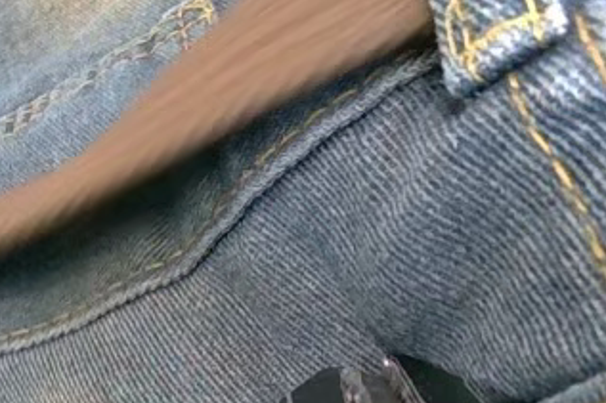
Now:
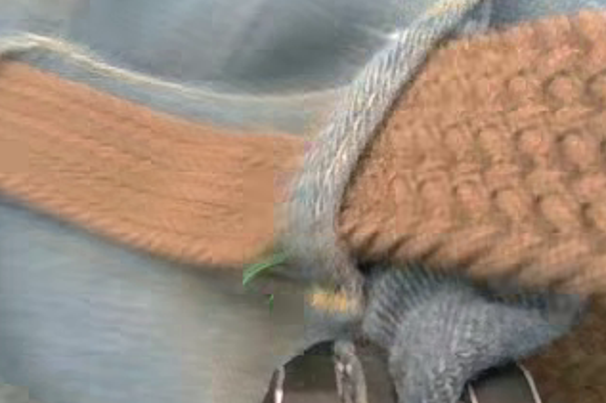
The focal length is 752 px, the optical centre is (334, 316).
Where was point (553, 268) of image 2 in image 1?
moved
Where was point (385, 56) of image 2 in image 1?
out of view
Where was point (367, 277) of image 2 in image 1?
moved
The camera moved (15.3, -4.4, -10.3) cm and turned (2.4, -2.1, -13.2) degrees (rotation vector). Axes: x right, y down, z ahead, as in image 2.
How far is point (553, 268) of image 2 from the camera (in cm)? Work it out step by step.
In image 1: it moved, so can't triangulate
Estimated depth ≈ 6.9 cm
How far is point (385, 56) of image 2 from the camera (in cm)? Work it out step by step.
In image 1: out of view, so can't triangulate
Estimated depth ≈ 9.2 cm
